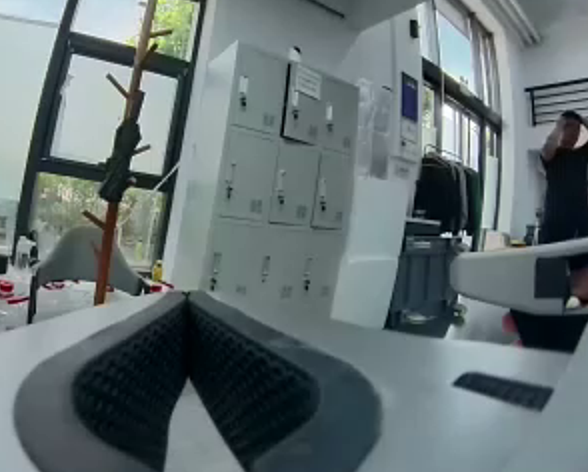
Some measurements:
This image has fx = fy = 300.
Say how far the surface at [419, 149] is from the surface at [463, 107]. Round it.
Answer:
roughly 197 cm
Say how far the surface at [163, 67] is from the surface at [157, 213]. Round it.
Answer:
roughly 102 cm
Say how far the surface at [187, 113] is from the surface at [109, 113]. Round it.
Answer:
roughly 53 cm
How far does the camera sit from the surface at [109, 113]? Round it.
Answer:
roughly 153 cm
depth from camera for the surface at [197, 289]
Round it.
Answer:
roughly 142 cm
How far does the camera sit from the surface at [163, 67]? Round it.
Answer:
roughly 164 cm
